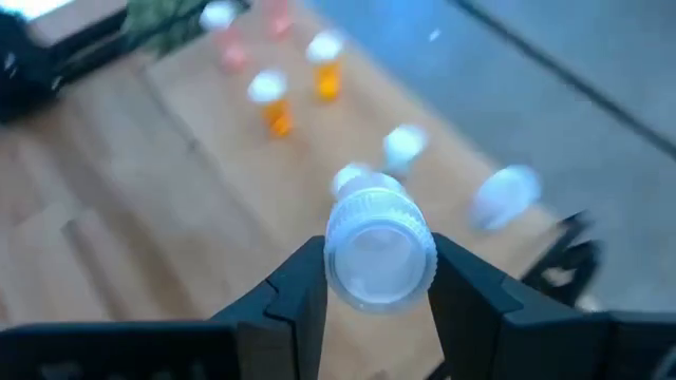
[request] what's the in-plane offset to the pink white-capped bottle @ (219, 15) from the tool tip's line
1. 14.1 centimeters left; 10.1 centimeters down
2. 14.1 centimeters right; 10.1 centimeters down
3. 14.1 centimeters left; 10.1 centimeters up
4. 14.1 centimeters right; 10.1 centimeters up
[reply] 3
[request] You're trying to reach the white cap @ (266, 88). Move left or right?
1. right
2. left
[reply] 2
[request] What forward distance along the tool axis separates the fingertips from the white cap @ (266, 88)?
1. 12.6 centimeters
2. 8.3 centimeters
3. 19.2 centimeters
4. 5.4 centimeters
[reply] 3
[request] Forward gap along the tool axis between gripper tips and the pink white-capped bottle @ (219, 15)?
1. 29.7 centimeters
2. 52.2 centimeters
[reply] 1
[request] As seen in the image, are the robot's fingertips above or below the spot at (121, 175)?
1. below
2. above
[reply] 1
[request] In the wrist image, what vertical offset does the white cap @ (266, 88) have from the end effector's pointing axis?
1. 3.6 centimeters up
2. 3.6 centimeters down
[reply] 1
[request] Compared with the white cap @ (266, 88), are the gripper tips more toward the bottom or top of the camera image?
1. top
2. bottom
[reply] 2
